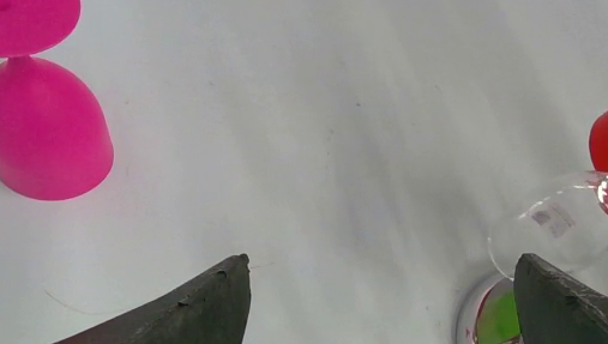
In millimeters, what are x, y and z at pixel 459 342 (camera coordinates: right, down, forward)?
(138, 151, 435)

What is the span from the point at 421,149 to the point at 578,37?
34.9 centimetres

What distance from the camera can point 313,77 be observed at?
0.539 m

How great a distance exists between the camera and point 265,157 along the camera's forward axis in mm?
483

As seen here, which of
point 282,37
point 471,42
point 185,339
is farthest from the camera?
point 471,42

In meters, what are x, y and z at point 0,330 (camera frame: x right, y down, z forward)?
(-0.201, 0.107, 0.375)

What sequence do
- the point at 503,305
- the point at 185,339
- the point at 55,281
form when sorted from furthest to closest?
the point at 503,305 → the point at 55,281 → the point at 185,339

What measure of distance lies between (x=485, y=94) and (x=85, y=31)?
0.414 meters

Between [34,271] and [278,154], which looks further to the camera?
[278,154]

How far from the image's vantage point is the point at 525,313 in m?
0.128

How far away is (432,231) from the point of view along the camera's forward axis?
0.485 metres

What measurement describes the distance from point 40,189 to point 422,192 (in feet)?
1.059

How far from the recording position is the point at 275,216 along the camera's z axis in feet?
1.501

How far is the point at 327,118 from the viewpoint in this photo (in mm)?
519

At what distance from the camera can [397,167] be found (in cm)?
51.1

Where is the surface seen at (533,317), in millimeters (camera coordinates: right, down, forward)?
(58, 37, 121)

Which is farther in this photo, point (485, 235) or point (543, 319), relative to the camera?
point (485, 235)

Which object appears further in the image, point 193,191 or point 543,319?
point 193,191

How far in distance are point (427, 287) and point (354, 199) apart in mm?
106

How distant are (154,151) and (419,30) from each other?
0.337m

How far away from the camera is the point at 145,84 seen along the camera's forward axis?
0.490m

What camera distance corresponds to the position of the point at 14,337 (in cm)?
37.5

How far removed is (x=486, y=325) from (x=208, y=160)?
28.6 cm
